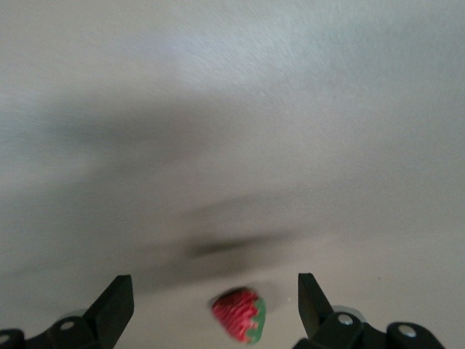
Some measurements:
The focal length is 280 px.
[request] What gripper opening do I need for the berry?
[reply] 3.2 cm, roughly.
